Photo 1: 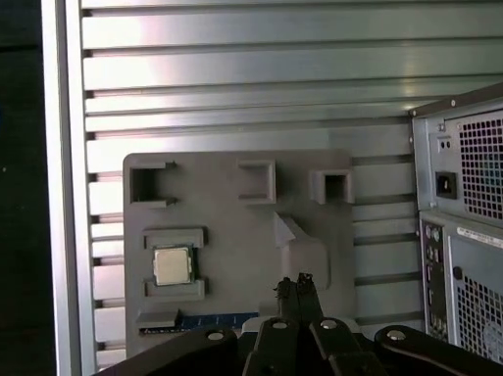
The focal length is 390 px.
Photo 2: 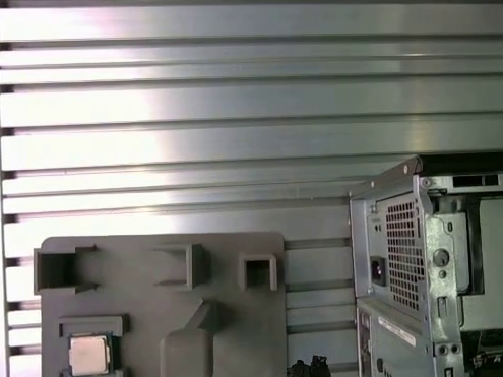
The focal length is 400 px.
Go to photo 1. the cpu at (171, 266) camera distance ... 350 millimeters.
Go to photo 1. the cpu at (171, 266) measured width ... 34 millimeters.
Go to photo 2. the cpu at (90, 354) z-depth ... 345 millimeters.
